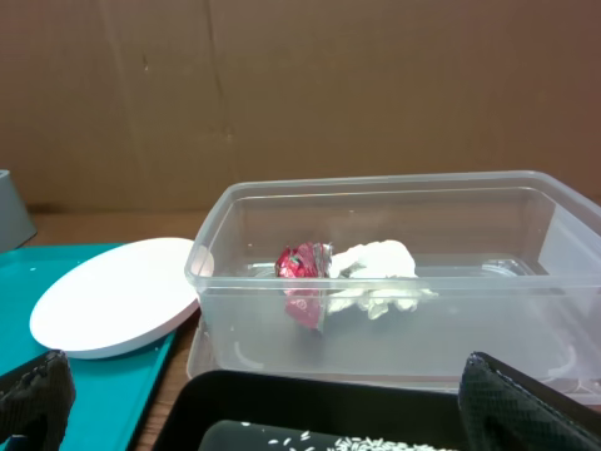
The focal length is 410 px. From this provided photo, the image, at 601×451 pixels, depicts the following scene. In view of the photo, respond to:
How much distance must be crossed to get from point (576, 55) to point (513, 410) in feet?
1.91

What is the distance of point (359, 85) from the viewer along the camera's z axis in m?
0.55

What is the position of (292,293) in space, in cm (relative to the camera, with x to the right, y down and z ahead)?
(-0.6, 4.6, 27.5)

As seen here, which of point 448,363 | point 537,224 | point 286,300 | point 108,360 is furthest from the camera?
point 537,224

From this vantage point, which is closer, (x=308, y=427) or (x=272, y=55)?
(x=308, y=427)

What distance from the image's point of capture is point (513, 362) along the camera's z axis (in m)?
0.29

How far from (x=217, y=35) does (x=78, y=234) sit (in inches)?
14.05

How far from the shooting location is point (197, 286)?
0.917 feet

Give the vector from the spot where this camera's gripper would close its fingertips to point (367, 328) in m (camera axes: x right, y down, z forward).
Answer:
(0.055, 0.038, 0.194)

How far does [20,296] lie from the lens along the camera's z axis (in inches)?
17.41

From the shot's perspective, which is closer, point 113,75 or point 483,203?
point 483,203

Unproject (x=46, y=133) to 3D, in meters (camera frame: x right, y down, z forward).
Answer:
(-0.403, -0.146, 0.608)

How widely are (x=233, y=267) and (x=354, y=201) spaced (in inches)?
5.65

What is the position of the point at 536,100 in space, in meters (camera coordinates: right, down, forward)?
(0.301, -0.160, 0.546)

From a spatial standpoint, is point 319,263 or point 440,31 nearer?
point 319,263

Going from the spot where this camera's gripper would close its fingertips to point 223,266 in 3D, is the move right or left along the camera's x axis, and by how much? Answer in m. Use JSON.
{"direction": "left", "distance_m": 0.061}

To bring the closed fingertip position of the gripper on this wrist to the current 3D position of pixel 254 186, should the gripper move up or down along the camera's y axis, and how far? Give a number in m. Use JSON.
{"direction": "up", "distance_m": 0.075}

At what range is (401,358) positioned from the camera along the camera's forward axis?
0.30 metres

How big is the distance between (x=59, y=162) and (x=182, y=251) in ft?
1.09

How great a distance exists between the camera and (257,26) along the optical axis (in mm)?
522

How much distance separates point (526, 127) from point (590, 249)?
0.952 feet

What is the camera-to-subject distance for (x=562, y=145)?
1.872ft

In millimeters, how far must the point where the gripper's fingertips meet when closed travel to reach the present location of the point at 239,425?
220

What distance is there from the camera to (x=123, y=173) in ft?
2.07

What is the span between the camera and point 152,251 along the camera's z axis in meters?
0.47

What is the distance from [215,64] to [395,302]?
42.3cm

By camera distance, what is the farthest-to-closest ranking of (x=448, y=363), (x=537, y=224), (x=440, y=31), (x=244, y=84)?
(x=244, y=84)
(x=440, y=31)
(x=537, y=224)
(x=448, y=363)
